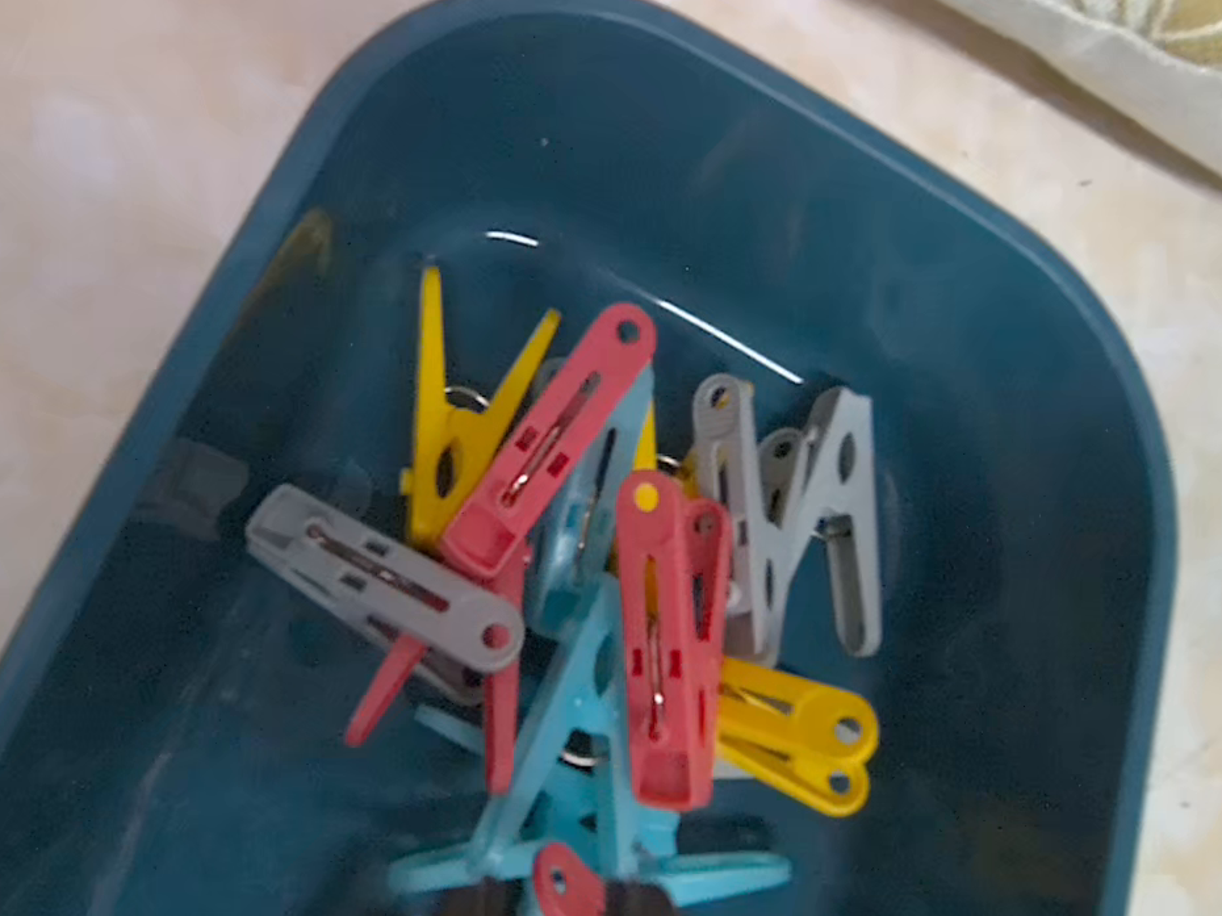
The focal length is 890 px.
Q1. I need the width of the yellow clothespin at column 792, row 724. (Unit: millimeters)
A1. 26 mm

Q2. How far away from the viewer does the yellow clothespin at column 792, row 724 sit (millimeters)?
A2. 161 mm

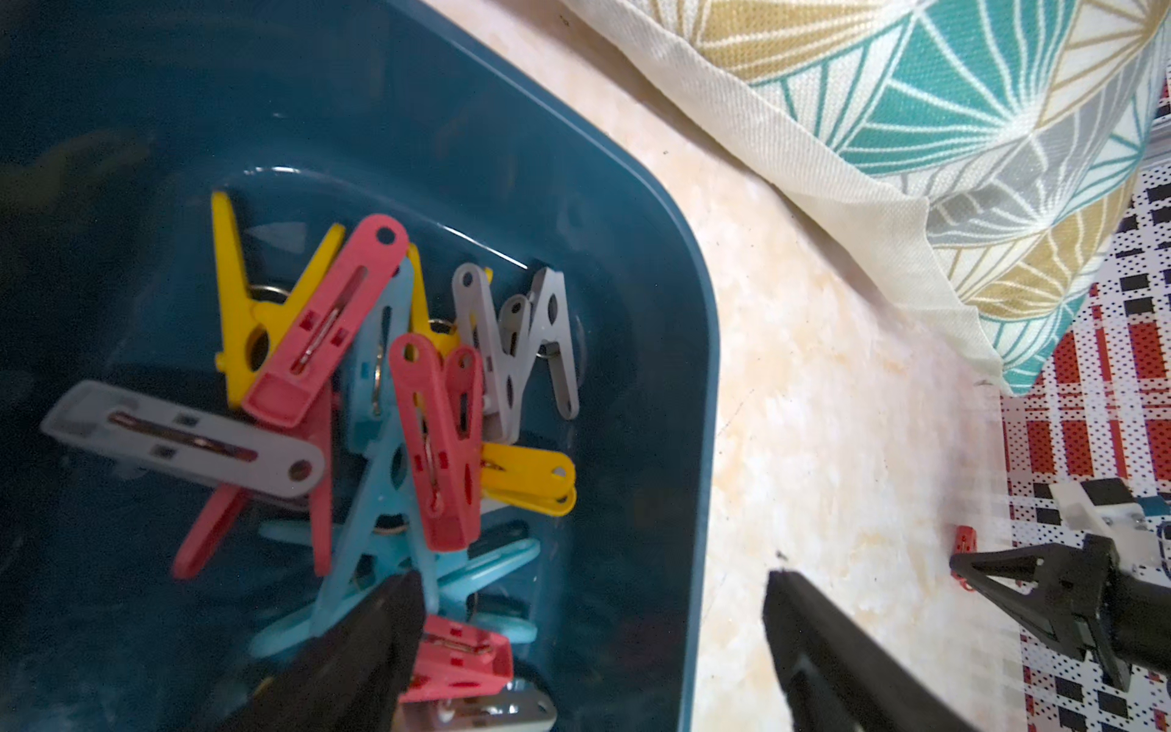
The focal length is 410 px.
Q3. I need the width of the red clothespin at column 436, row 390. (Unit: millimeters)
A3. 21 mm

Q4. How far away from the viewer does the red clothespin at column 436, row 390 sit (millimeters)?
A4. 107 mm

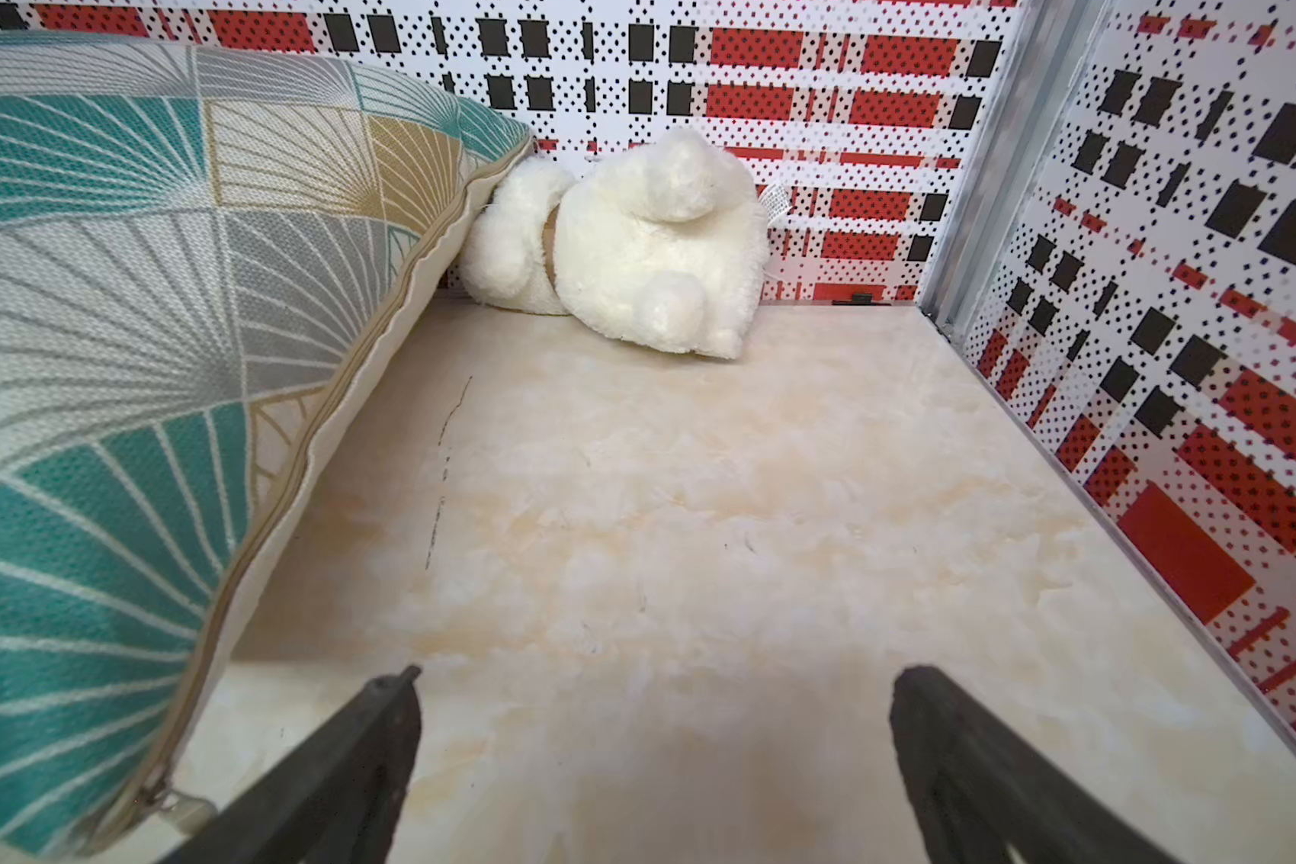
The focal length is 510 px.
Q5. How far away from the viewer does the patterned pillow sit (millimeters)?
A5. 172 mm

